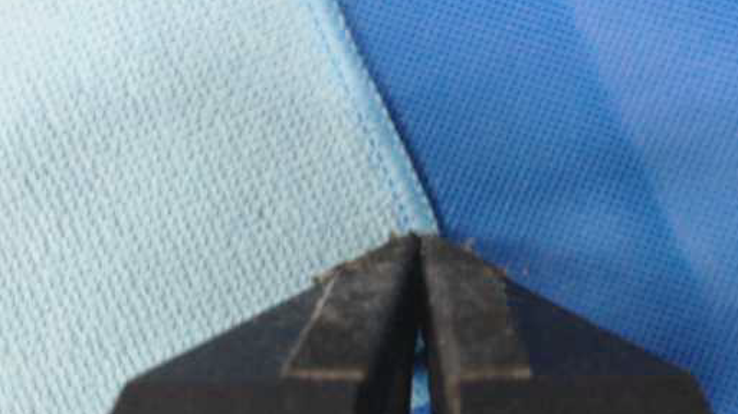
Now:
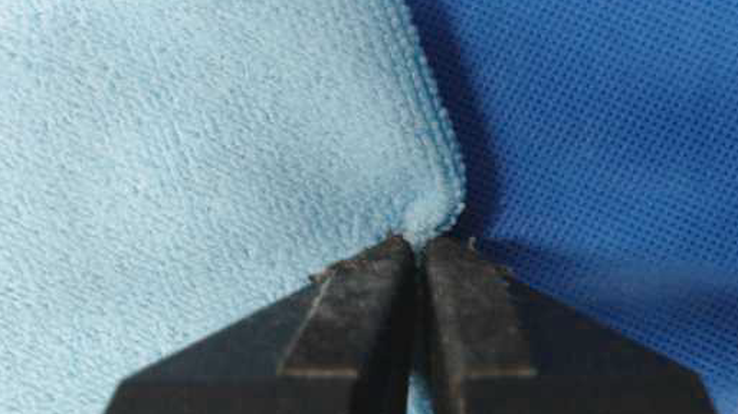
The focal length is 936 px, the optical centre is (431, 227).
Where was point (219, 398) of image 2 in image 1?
on the gripper
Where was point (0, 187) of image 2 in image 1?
out of view
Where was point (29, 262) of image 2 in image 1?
out of view
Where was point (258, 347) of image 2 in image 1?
on the gripper
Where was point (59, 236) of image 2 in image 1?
out of view
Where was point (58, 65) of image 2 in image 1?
out of view
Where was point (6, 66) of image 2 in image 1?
out of view
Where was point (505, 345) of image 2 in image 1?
on the gripper
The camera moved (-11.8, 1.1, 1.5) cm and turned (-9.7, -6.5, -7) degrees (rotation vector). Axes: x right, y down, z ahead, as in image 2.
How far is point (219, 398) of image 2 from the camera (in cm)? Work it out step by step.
Match in image 1: it moves with the camera, so can't triangulate
Depth ≈ 7.4 cm
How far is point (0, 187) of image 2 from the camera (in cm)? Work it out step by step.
Match in image 1: out of view, so can't triangulate
Depth ≈ 15.3 cm
